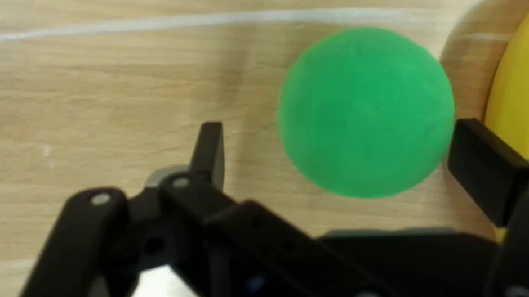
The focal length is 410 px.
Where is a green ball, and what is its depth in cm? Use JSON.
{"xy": [367, 100], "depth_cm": 12.4}
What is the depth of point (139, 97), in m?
0.169
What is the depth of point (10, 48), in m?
0.157
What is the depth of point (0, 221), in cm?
17.7
